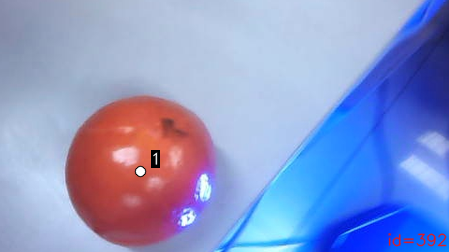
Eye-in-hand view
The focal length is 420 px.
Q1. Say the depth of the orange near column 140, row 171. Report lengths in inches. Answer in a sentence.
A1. The picture puts the orange near column 140, row 171 at a depth of 7.4 inches.

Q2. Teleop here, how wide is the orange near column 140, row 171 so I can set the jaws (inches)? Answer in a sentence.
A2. The estimated width of the orange near column 140, row 171 is 2.9 inches.

